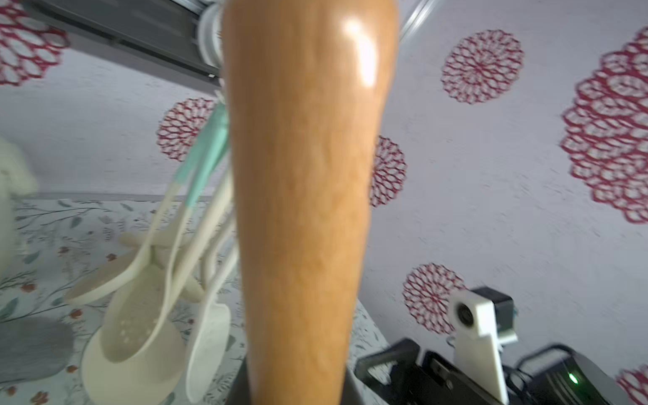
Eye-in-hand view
[request] How far would I have to move to get from the spot at x=460, y=192 to the spot at x=436, y=309 in a straight line in cm? Use a full sentence.
[reply] In the real scene, the spot at x=460, y=192 and the spot at x=436, y=309 are separated by 30.2 centimeters, point to point.
[request] which of the spot at x=385, y=269 and the spot at x=420, y=372 does the camera see from farther away
Use a full sentence.
[reply] Of the two, the spot at x=385, y=269 and the spot at x=420, y=372, the farther is the spot at x=385, y=269.
[request] What's the range from the camera to the spot at x=460, y=192 in cm? Use a full sentence.
[reply] The estimated depth of the spot at x=460, y=192 from the camera is 75.3 centimeters.
[request] depth from camera for the spot at x=584, y=39
Answer in cm. Use a full sentence.
[reply] The spot at x=584, y=39 appears at a camera distance of 60.8 centimeters.
[request] How far from the camera would you say the spot at x=496, y=153 is in cm? Use a full sentence.
[reply] The estimated depth of the spot at x=496, y=153 from the camera is 70.4 centimeters.
